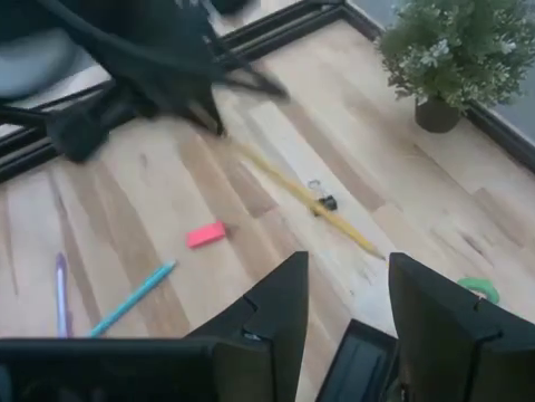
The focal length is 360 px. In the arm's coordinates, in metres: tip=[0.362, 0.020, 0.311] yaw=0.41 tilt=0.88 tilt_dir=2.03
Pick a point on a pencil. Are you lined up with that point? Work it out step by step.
Pencil: at (309, 201)
Where the gripper would land if lowered vertically: (344, 370)
Gap right in the picture ≈ -0.040 m
Gap up in the picture ≈ 0.216 m
Picture right, in the arm's axes = (cos(yaw), sin(yaw)) = (cos(0.41), sin(0.41)) = (0.917, 0.399)
Picture up, in the arm's axes = (-sin(yaw), cos(yaw)) = (-0.399, 0.917)
Move = gap right × picture right + gap up × picture up = -0.040 × (0.917, 0.399) + 0.216 × (-0.399, 0.917) = (-0.123, 0.182) m
New position = tip + move = (0.362, 0.020) + (-0.123, 0.182) = (0.239, 0.202) m
Length of the move = √((-0.123)² + 0.182²) = 0.220 m
Lined up (within 0.02 m)? 0.220 ≥ 0.02, so no
